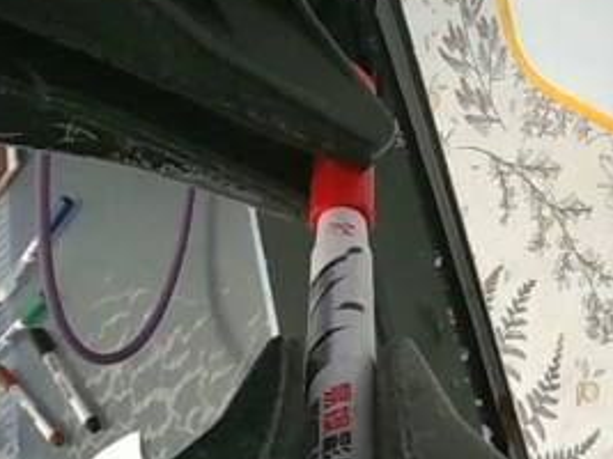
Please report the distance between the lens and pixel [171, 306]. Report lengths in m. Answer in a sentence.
Judging by eye, pixel [171, 306] is 0.659 m from the camera.
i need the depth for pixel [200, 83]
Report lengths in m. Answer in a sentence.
From the viewpoint of this photo, pixel [200, 83] is 0.155 m away.
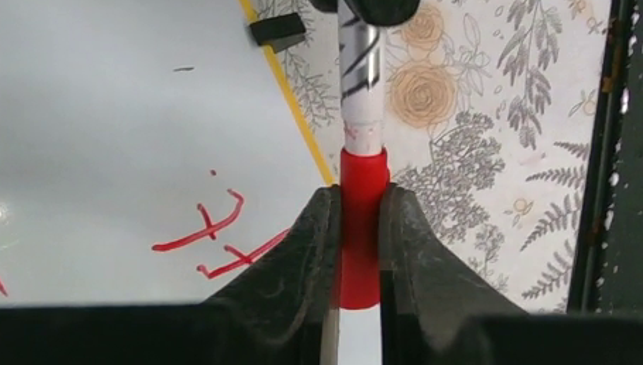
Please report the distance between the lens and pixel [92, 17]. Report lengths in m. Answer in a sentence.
Judging by eye, pixel [92, 17] is 0.275 m from the camera.
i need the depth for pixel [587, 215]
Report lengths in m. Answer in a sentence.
From the viewpoint of this photo, pixel [587, 215] is 0.365 m away.
